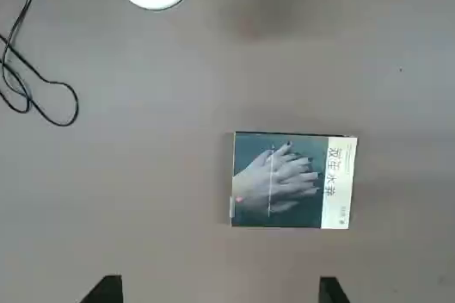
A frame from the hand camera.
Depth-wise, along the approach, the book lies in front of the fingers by 16.7 inches.
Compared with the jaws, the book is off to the right.
